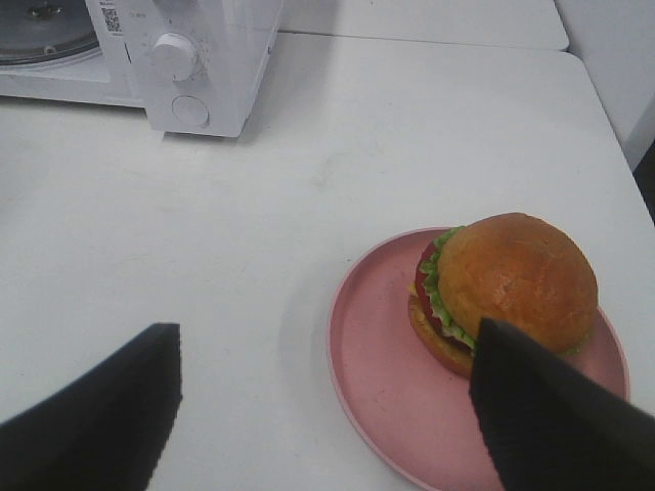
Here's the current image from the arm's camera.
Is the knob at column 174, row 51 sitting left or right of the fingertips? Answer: Left
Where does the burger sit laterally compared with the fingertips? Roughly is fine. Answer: 11 centimetres right
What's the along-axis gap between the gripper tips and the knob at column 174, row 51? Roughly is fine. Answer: 36 centimetres
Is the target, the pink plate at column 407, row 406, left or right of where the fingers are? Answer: Right
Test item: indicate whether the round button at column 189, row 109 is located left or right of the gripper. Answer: Left
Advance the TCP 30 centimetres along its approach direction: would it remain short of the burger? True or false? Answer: False
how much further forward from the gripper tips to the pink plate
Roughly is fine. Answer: 18 centimetres
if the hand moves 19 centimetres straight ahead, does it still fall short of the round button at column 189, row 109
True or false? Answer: True
